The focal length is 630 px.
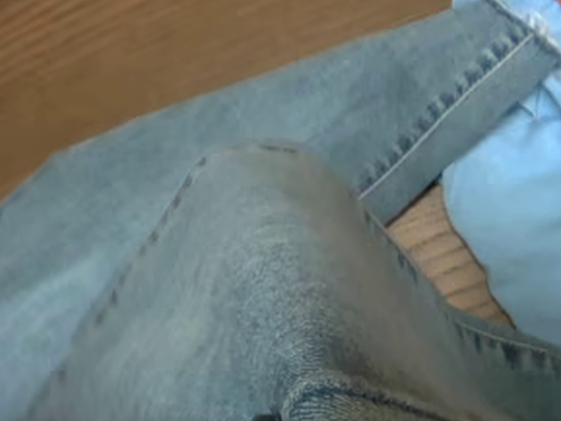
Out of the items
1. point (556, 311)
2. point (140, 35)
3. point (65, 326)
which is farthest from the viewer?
point (140, 35)

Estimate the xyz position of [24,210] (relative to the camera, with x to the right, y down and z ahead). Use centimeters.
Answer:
(-16.0, 0.0, 39.7)

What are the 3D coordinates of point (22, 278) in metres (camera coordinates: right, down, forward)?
(-0.155, 0.041, 0.381)

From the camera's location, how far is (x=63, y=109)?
0.41 m

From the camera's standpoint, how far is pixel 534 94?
335 millimetres

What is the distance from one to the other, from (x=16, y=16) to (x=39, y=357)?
229 mm

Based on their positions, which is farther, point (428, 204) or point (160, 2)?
point (160, 2)

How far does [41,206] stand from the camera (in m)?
0.39

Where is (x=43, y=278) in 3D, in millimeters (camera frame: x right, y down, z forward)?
(-141, 41, 377)

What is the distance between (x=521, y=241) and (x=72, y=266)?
0.25 meters

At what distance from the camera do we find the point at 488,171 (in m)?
0.34

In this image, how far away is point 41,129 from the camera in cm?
41.1

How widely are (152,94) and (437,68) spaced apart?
6.88 inches

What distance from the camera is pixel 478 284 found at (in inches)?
13.27

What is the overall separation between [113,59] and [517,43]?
9.64 inches

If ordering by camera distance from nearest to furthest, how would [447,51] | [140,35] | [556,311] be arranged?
[556,311] → [447,51] → [140,35]

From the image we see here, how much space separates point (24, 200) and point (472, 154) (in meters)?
0.27

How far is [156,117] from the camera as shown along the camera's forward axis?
0.39 m

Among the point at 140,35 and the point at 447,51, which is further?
the point at 140,35

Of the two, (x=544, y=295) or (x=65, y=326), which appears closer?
(x=544, y=295)

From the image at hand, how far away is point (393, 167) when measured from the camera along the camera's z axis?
341 millimetres

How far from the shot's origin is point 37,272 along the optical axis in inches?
14.93

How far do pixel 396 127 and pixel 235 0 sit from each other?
0.443 feet
